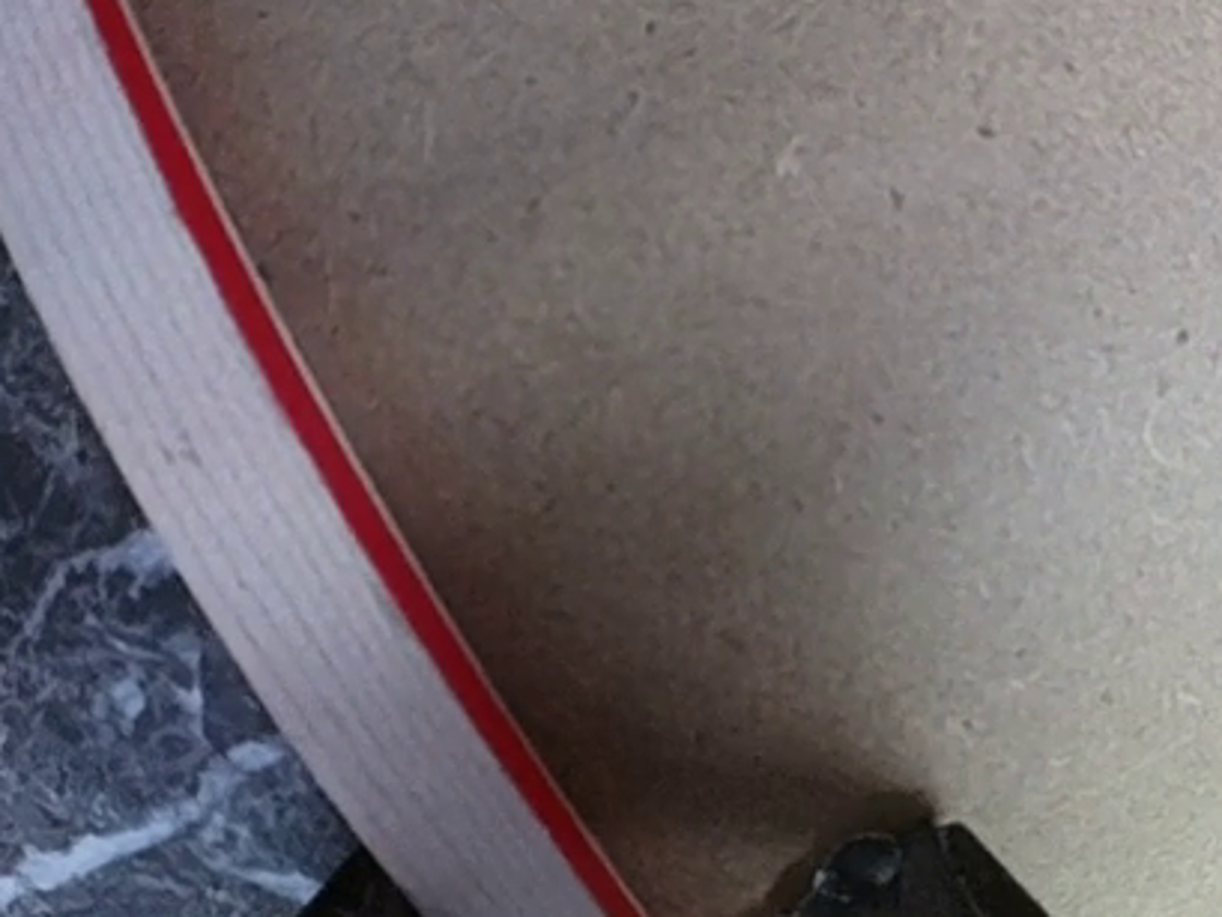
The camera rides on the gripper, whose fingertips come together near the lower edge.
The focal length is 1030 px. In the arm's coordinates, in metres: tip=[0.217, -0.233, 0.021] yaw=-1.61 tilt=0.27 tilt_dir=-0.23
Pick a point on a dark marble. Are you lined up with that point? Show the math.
Dark marble: at (13, 813)
Spot straight below the gripper: (665, 884)
Gap right in the picture ≈ -0.080 m
Gap up in the picture ≈ -0.004 m
Picture right, in the arm's axes = (cos(yaw), sin(yaw)) = (cos(-1.61), sin(-1.61)) = (-0.039, -0.999)
Picture up, in the arm's axes = (-sin(yaw), cos(yaw)) = (0.999, -0.039)
Move = gap right * picture right + gap up * picture up = -0.080 * (-0.039, -0.999) + (-0.004) * (0.999, -0.039) = (-0.001, 0.080) m
New position = tip + move = (0.217, -0.233) + (-0.001, 0.080) = (0.216, -0.153) m
Distance to move = sqrt((-0.001)^2 + 0.080^2) = 0.080 m
Lined up (within 0.02 m)? 0.080 >= 0.02, so no
